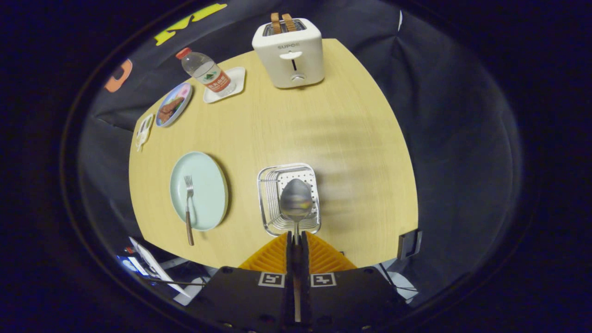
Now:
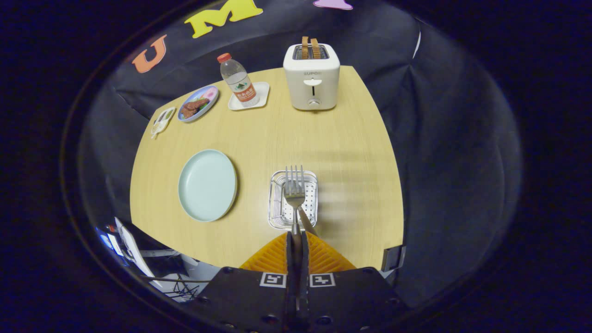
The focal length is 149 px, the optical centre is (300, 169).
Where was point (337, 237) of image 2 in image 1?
[346, 228]
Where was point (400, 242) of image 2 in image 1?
[416, 226]
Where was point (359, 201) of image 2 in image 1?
[367, 186]
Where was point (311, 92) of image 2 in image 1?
[292, 67]
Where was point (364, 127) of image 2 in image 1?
[360, 100]
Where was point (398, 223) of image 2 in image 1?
[411, 204]
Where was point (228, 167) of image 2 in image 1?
[214, 168]
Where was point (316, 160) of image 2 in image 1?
[311, 144]
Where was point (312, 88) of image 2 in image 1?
[292, 62]
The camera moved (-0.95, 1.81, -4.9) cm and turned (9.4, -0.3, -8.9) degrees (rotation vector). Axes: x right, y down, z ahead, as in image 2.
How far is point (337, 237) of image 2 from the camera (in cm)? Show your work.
Same point in image 1: (346, 228)
Lens distortion: too large to triangulate
Depth by eye: about 27.4 cm
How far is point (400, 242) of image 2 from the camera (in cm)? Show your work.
Same point in image 1: (416, 226)
Lens distortion: too large to triangulate
Depth by eye: about 24.8 cm
